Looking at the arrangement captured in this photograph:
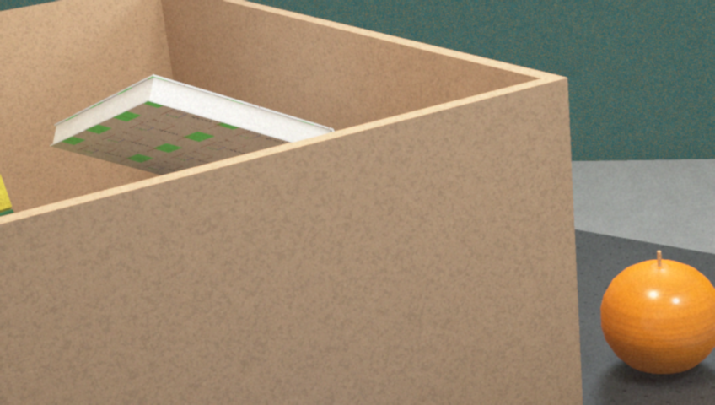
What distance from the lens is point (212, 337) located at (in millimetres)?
618

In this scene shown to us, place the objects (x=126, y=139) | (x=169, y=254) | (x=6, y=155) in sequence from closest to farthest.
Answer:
(x=169, y=254) → (x=126, y=139) → (x=6, y=155)

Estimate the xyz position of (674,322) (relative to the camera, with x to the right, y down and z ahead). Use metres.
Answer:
(0.197, 0.075, 0.780)

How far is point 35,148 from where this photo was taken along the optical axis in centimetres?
115.8

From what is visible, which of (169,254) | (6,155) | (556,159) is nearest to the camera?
(169,254)

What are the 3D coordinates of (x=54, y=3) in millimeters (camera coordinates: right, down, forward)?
(-275, -180, 1134)

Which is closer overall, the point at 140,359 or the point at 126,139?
the point at 140,359

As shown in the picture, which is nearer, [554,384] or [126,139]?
[554,384]

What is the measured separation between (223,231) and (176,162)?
0.36 meters

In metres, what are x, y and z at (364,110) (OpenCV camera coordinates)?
(0.005, -0.065, 0.886)

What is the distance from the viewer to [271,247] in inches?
24.52

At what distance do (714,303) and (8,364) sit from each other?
447 millimetres

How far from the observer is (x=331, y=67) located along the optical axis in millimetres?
914

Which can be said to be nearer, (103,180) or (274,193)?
(274,193)

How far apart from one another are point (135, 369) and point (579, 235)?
552 mm

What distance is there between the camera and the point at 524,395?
733 mm

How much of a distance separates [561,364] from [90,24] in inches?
24.09

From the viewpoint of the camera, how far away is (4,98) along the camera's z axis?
1.13 meters

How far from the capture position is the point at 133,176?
1213 millimetres

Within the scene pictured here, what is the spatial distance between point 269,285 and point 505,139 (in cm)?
15.6

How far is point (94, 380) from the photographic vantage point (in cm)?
59.1

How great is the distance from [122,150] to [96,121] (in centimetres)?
6.4

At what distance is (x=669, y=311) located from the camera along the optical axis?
0.78 metres
